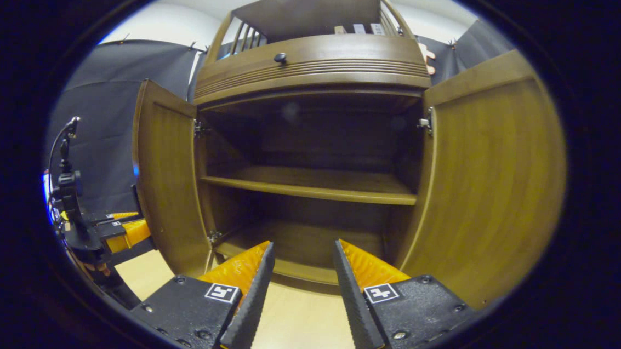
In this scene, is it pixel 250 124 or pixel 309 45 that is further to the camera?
pixel 250 124

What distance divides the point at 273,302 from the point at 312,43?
779 mm

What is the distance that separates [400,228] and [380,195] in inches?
6.07

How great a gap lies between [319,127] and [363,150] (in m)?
0.187

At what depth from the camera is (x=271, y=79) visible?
12.58 inches

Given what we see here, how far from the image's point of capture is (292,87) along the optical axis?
1.036 ft

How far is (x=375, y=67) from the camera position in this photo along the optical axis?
26.1 cm

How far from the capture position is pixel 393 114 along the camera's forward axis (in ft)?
1.766

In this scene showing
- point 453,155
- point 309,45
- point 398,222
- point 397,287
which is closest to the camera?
point 397,287

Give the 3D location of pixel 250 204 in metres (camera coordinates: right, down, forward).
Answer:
(-0.258, 0.149, 0.723)

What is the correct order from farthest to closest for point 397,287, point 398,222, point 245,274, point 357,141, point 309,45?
point 357,141, point 398,222, point 309,45, point 245,274, point 397,287

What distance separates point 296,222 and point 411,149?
23.27 inches

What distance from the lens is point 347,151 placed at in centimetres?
63.8

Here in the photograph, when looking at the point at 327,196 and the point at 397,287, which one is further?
the point at 327,196

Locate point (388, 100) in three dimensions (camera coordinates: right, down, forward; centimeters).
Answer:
(17.6, -18.8, 33.7)

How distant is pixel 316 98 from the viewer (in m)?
0.360

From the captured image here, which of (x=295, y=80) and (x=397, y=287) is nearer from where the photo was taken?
(x=397, y=287)

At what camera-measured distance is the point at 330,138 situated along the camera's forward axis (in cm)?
64.0

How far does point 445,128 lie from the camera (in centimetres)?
20.3

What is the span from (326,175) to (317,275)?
34.0 centimetres

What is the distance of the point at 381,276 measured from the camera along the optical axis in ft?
0.274

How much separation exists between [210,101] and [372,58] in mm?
409

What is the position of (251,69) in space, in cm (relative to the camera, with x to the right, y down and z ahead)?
(-13.5, -28.1, 33.0)
